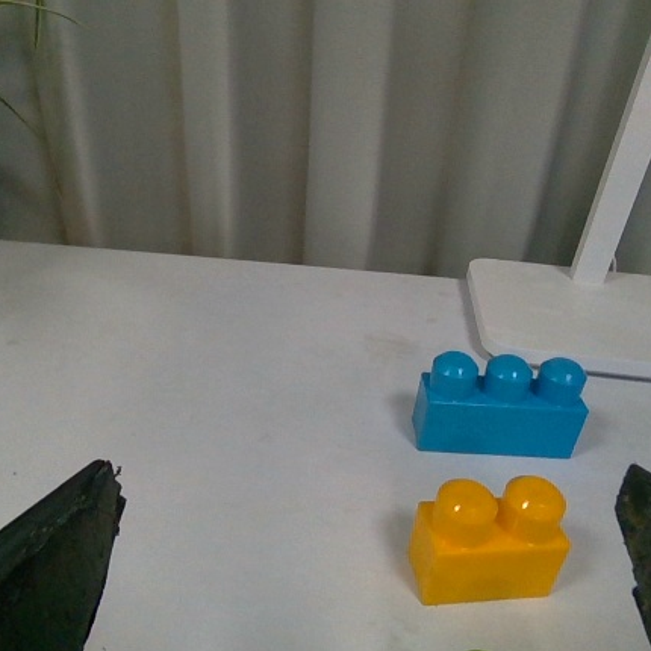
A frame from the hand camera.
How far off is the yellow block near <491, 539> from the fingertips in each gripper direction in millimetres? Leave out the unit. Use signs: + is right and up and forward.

[72, -131, 115]

